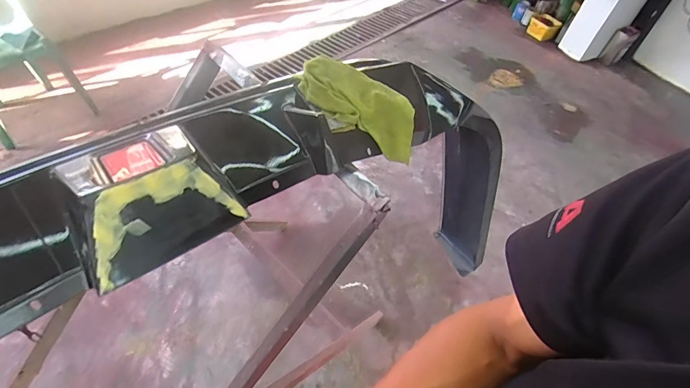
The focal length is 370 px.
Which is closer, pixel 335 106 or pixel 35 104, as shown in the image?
pixel 335 106

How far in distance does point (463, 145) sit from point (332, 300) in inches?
31.81

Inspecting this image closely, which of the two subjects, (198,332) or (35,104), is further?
(35,104)

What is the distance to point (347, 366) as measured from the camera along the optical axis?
134.0 cm

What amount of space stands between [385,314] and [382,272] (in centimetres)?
18.8

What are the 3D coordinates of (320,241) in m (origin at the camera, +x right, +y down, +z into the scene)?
(-0.116, 0.222, 1.732)

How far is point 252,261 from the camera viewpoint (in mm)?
1541

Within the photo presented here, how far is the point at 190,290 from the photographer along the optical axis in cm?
146.1

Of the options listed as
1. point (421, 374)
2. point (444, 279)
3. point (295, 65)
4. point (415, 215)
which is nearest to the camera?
point (421, 374)

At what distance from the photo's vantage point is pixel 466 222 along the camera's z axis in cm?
130.2

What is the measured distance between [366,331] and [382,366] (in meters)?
0.130

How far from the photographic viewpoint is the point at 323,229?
175.0cm

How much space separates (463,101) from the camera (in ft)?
2.802

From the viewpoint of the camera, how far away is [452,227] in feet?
4.547

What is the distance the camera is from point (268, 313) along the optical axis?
1435 mm

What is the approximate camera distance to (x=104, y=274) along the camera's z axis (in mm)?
422

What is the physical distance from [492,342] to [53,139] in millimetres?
2491

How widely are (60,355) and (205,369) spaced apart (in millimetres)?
484

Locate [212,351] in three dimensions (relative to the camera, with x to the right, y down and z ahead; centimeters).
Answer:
(-47.5, 56.5, 132.1)

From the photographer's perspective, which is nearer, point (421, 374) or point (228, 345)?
point (421, 374)

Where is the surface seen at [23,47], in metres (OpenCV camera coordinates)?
(-1.619, -0.736, 1.858)

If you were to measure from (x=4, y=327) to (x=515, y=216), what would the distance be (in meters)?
2.006

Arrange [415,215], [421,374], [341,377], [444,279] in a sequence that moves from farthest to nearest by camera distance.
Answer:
[415,215] → [444,279] → [341,377] → [421,374]
